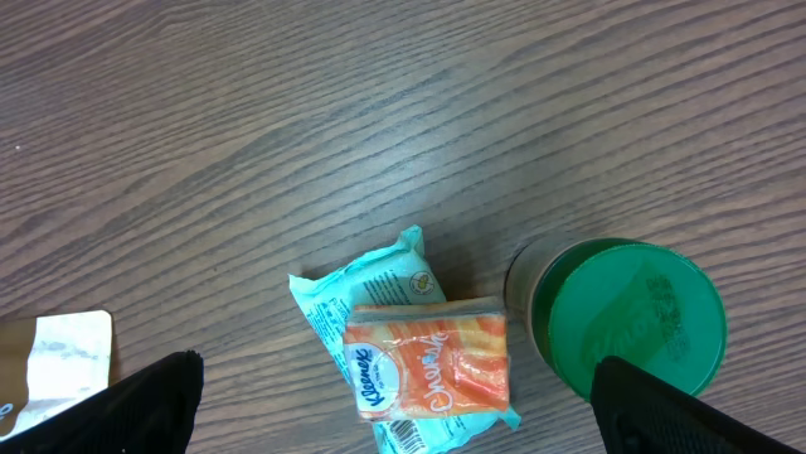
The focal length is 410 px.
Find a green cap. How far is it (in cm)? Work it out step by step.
Pixel: (636, 308)
Edge pixels: (548, 324), (725, 316)
Size in the image = √((725 - 548)² + (324 - 316)²) = 177 px
True size ≈ 6.5 cm
Depth = focal length × true size / size in the image = 410 × 6.5 / 177 = 15.1 cm
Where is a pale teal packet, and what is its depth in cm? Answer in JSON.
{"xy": [387, 278], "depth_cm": 20.8}
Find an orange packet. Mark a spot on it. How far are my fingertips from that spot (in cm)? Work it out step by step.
Where the fingertips would meet: at (398, 375), depth ≈ 9.5 cm
Orange packet: at (423, 348), depth ≈ 18.7 cm
Ahead = object depth - fingertip depth = 18.7 - 9.5 = 9.2 cm
Right of the fingertips ≈ 1.1 cm
Down from the fingertips ≈ 2.2 cm
Total distance = √(ahead² + right² + down²) = √(9.2² + 1.1² + 2.2²) = 9.5 cm
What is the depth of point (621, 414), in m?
0.08
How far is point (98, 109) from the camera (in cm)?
24.9
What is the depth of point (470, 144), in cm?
23.5
